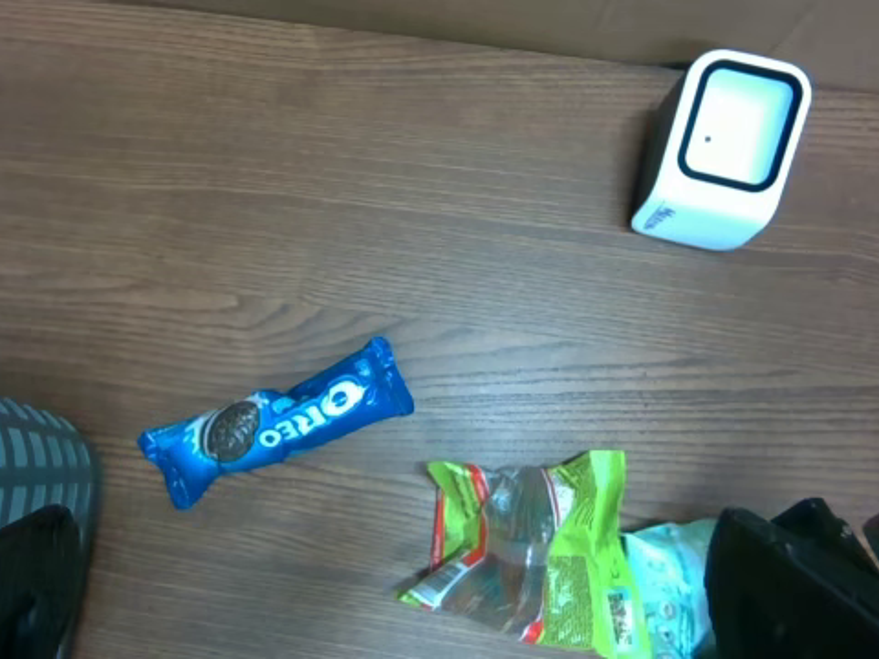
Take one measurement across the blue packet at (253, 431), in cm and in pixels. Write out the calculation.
True size ≈ 18.2 cm
Edges: (161, 471), (397, 371)
Size in pixels = √((397 - 161)² + (471 - 371)²) = 256 px
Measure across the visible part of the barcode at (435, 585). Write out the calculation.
True size ≈ 3.5 cm
Edges: (422, 601), (455, 562)
Size in pixels = √((455 - 422)² + (601 - 562)²) = 51 px
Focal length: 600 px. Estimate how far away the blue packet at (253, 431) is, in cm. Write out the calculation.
Distance from the camera = focal length × true size / size in pixels = 600 × 18.2 / 256 = 42.7 cm
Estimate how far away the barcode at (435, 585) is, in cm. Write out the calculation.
Distance from the camera = focal length × true size / size in pixels = 600 × 3.5 / 51 = 41.2 cm
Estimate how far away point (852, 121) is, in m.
0.508
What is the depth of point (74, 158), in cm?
50.0
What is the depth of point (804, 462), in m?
0.452
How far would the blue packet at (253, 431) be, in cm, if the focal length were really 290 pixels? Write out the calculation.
Distance from the camera = focal length × true size / size in pixels = 290 × 18.2 / 256 = 20.6 cm
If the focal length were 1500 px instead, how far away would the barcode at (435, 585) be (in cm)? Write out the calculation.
Distance from the camera = focal length × true size / size in pixels = 1500 × 3.5 / 51 = 102.9 cm
